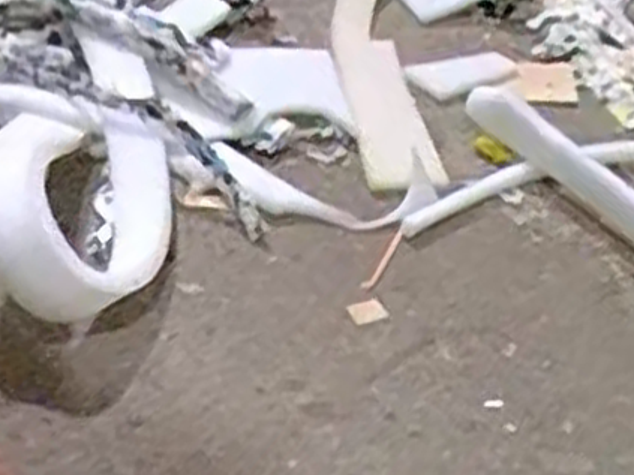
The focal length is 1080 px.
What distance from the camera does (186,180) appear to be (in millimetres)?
717

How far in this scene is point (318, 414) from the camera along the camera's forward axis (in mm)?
586

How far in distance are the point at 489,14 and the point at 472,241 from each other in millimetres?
317

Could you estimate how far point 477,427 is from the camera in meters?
0.58

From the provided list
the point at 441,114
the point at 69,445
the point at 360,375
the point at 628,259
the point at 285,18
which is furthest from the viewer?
the point at 285,18

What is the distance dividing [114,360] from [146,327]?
0.03 m

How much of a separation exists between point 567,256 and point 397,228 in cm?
11.3

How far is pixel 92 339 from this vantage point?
618 mm

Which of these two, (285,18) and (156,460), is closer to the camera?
(156,460)

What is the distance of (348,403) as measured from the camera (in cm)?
58.9

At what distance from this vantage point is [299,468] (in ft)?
1.82

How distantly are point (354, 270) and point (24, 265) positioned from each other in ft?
0.68

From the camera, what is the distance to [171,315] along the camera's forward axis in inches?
24.96

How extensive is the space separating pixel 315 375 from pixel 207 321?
78mm

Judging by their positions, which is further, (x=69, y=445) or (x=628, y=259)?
(x=628, y=259)

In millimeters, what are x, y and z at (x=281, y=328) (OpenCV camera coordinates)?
(-21, 53, 637)

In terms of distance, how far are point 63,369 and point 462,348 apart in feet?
0.74

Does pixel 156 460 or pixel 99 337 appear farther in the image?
pixel 99 337

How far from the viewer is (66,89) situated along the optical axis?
71.8cm

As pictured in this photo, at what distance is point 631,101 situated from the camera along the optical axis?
858 mm

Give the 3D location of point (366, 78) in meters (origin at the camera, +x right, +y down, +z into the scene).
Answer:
(0.039, -0.124, 0.840)

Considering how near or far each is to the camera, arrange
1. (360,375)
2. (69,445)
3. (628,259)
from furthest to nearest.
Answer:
(628,259) > (360,375) > (69,445)

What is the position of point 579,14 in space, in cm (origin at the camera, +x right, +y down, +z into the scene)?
(22.6, -19.2, 92.1)
